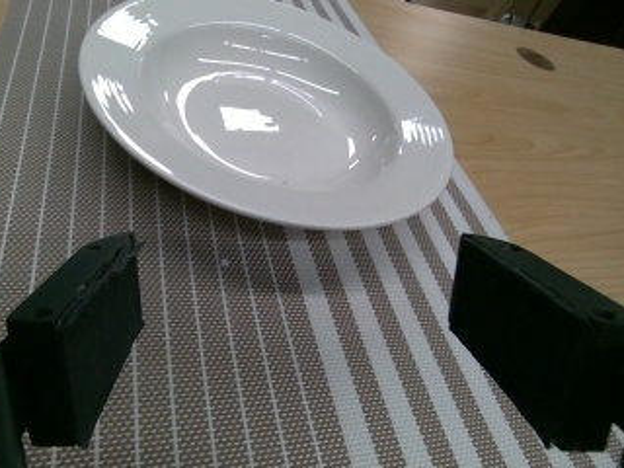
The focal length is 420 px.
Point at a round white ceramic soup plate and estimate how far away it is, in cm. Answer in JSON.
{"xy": [264, 110], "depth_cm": 27.2}
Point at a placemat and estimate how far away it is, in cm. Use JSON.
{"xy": [301, 365], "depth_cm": 17.3}
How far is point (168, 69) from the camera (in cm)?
24.8
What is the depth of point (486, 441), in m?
0.174
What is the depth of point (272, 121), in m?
0.268
